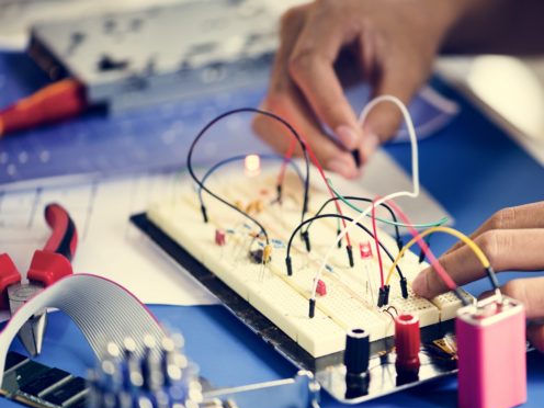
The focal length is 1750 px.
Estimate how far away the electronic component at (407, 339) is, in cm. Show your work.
Edge pixels: (407, 314), (407, 372)
Actual span: about 2.4 cm
Span in the image = 372 - 314 = 58 px
Depth = focal length * actual span / span in the image = 1750 * 2.4 / 58 = 72.4 cm
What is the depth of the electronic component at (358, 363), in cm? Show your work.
Edge pixels: (357, 328), (355, 397)
Actual span: about 2.8 cm
Span in the image = sqrt((357 - 355)^2 + (397 - 328)^2) = 69 px
Depth = focal length * actual span / span in the image = 1750 * 2.8 / 69 = 71.0 cm
